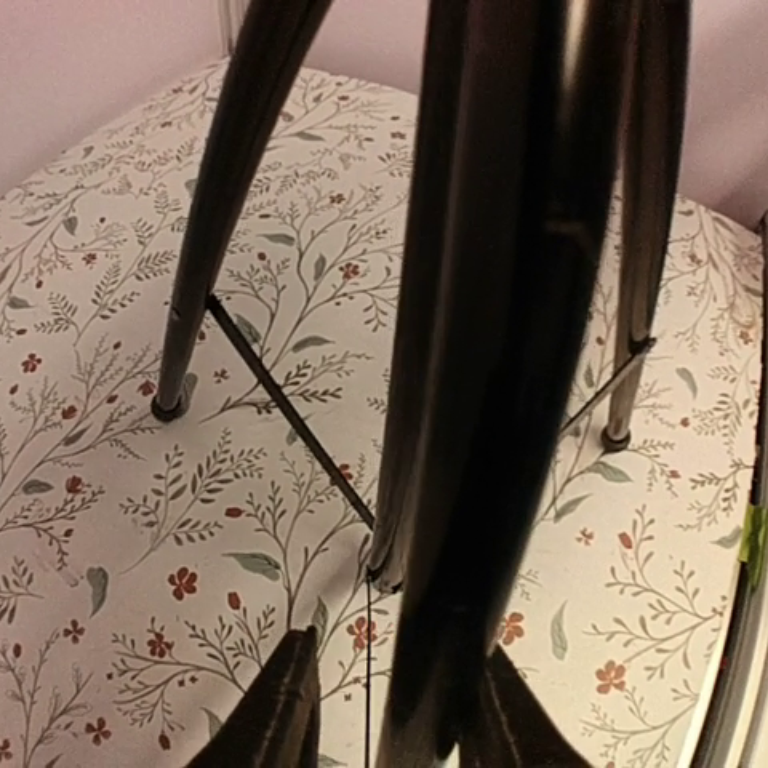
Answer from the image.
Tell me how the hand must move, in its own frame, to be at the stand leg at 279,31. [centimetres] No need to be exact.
left: 2 / up: 11 / forward: 3
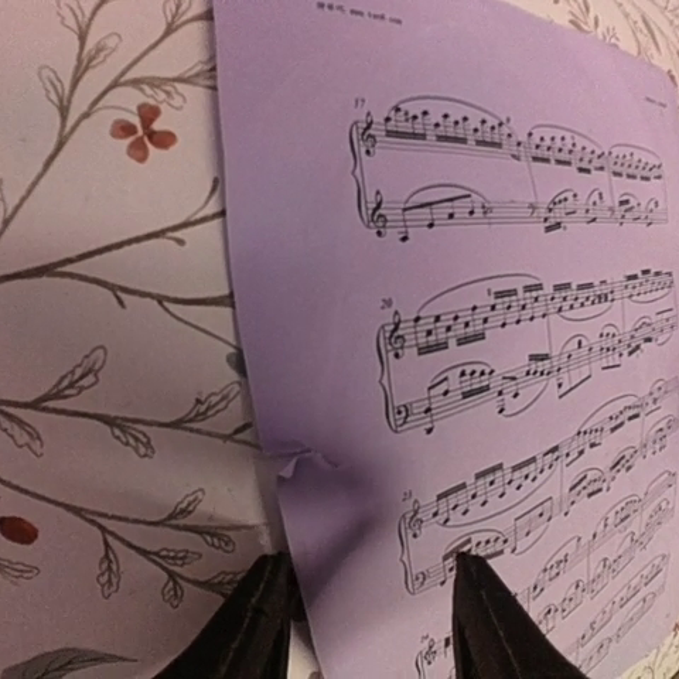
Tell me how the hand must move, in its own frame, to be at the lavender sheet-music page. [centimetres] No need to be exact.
right: 2 / up: 5 / forward: 5
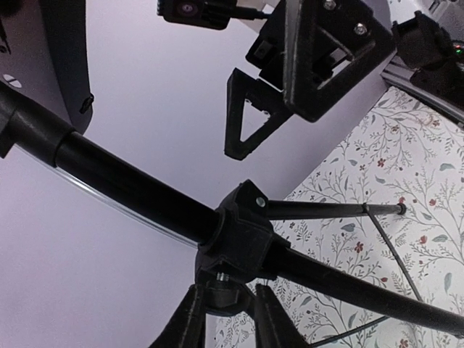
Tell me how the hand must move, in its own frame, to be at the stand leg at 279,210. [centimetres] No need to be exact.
right: 3 / up: 0 / forward: 6
